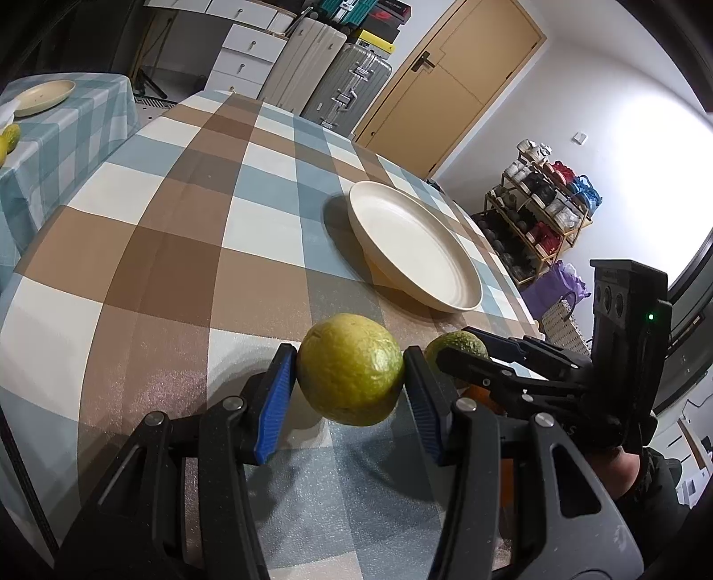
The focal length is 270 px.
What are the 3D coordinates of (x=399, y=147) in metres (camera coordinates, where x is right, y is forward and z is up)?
(0.471, 2.338, 1.240)

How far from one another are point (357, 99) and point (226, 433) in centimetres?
182.1

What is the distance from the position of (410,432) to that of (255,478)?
4.18 inches

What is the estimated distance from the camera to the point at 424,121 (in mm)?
2139

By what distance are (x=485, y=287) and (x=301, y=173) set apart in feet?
1.08

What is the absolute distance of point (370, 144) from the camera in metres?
2.27

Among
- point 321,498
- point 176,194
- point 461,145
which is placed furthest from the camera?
point 461,145

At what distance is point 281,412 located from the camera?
90 millimetres

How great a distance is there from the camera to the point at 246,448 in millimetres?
61

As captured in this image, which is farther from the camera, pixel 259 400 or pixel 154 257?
pixel 154 257

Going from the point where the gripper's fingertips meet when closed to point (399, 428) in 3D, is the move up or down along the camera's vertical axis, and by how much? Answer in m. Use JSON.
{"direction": "down", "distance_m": 0.063}

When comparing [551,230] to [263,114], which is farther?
[551,230]

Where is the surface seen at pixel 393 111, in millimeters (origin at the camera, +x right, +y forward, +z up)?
(379, 2028, 1450)

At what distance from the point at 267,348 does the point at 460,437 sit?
0.12m

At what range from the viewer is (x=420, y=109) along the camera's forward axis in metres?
2.04

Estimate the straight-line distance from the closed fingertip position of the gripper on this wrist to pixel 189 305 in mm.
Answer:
94

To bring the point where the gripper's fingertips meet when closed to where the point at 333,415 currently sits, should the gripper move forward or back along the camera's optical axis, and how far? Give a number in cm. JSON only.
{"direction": "back", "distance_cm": 2.7}

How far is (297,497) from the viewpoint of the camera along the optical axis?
0.331 ft

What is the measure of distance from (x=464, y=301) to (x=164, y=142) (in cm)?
38.0

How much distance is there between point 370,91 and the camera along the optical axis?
56.03 inches

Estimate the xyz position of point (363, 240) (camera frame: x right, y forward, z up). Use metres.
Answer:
(0.013, 0.243, 0.035)

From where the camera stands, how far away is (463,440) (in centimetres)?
6.4

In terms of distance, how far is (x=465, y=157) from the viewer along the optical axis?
234.4 cm

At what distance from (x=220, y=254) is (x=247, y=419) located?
13.1 centimetres

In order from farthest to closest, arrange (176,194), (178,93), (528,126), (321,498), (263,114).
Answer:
(528,126), (178,93), (263,114), (176,194), (321,498)

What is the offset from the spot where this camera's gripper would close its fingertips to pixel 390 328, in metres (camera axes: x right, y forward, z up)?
(0.033, 0.089, -0.005)
